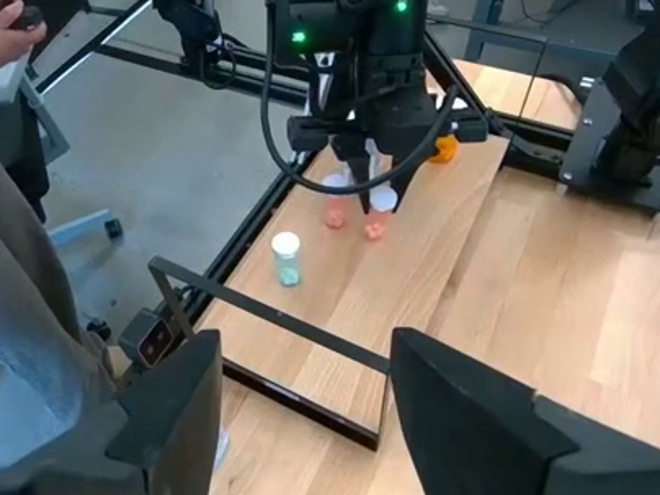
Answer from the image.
The small bottle at [286, 240] sits 15.6 in from the gripper's fingertips.
